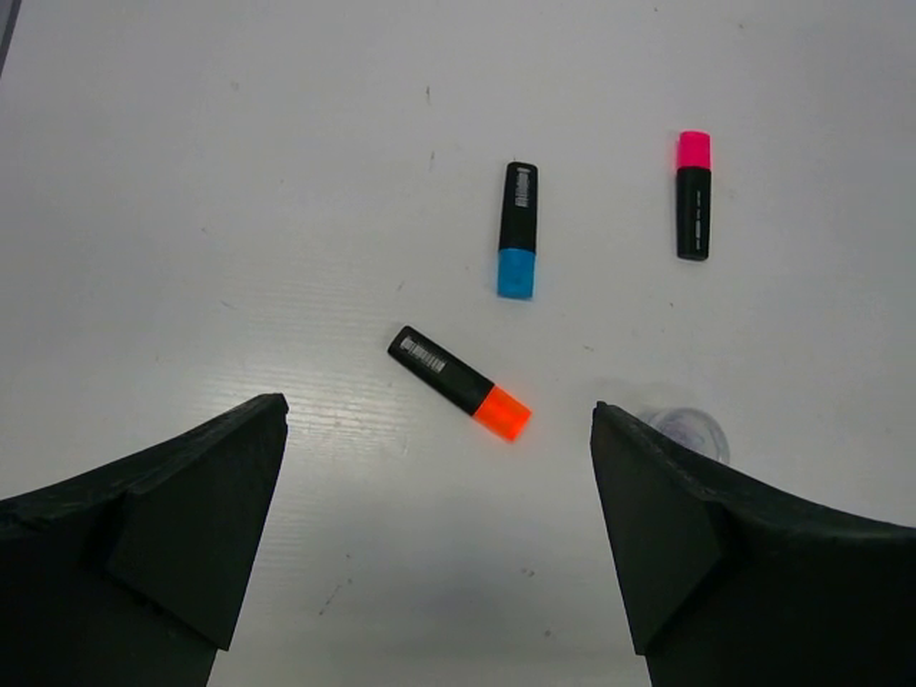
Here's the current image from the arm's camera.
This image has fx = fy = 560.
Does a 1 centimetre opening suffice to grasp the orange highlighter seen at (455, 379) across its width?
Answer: no
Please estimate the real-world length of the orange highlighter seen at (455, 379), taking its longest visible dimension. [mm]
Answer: about 104 millimetres
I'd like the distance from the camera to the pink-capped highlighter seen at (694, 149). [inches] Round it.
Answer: about 17 inches
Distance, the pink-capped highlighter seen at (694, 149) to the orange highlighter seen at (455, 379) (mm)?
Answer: about 267 millimetres
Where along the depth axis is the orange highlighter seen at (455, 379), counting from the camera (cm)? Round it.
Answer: about 37 centimetres
